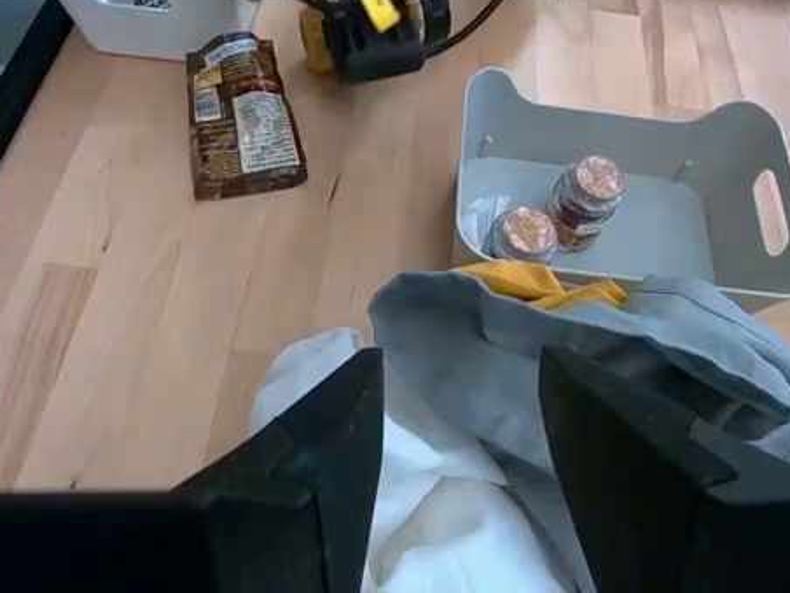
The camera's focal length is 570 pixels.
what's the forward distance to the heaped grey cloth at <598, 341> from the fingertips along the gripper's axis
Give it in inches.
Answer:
About 2.9 inches.
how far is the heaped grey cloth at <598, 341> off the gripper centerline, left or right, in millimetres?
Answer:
Right: 55 millimetres.
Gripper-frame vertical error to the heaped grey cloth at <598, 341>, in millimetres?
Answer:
Down: 31 millimetres.
